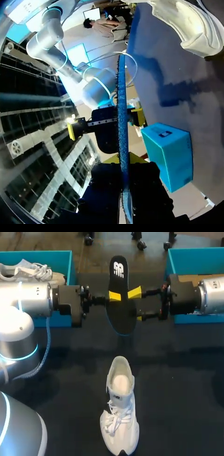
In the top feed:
> what is the distance from camera to pixel 65,164 minus the distance to the insole at 122,120
About 429.0 centimetres
> depth of pixel 189,61
About 21.0 centimetres
> distance from camera to pixel 89,50?
About 176.6 centimetres
> depth from camera for pixel 184,115
About 33.4 centimetres
